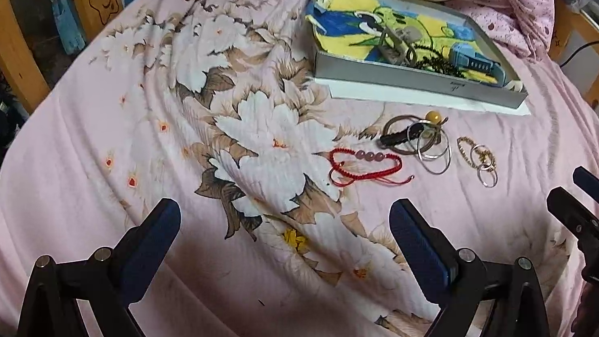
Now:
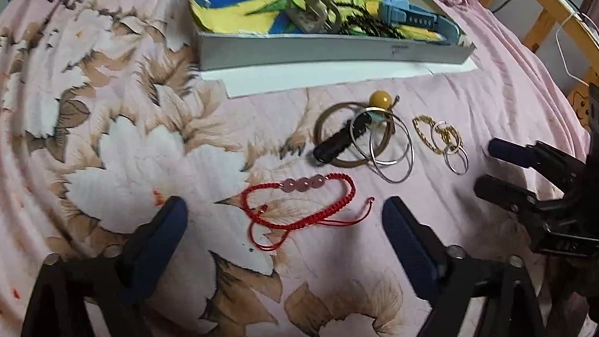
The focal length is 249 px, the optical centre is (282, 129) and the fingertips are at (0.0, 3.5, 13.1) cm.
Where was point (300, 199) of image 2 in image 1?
[365, 164]
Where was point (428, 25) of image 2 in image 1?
[486, 70]
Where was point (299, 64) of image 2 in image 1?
[382, 86]
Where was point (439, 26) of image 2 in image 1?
[494, 71]
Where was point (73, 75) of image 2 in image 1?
[218, 59]
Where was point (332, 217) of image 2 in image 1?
[383, 178]
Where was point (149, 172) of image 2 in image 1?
[273, 127]
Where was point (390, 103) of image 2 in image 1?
[440, 121]
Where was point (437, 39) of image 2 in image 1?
[489, 81]
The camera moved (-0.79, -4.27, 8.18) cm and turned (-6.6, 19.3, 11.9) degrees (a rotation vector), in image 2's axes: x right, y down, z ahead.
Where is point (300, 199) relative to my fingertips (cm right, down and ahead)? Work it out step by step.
Same point in image 1: (365, 164)
Lens distortion: small
Corrected for the turn = (365, 164) rotated by (6.6, -19.3, -11.9) degrees = (281, 126)
Parallax in y = 126 - 199 = -73 px
Pixels from centre = 126 - 129 = -3 px
Depth = (focal length * move down - pixels from centre * move ahead) / parallax = (249 * (-4.27) - (-3) * 8.18) / (-73) = (-1063.23 - (-24.54)) / (-73) = -1038.69 / (-73) = 14.2 cm
Right of the camera = (x - centre x) * depth / focal length = (300 - 282) * 14.2 / 249 = 1.0 cm
Down from the camera = (y - centre y) * depth / focal length = (199 - 129) * 14.2 / 249 = 4.0 cm
From the fingertips = (right, down, depth) - fingertips = (1.0, 4.0, 14.2) - (0.0, 3.5, 13.1) = (1.0, 0.5, 1.1) cm
Would the fingertips close on that exact spot? maybe
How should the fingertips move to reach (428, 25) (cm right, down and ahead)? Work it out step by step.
Same point in image 1: (486, 70)
Lens distortion: too large to triangulate
Estimated depth ≈ 23.2 cm
Right of the camera ≈ 16.9 cm
Down from the camera ≈ -12.1 cm
From the fingertips = (right, down, depth) - fingertips = (16.9, -12.1, 23.2) - (0.0, 3.5, 13.1) = (16.9, -15.6, 10.1) cm
Would the fingertips close on that exact spot? no
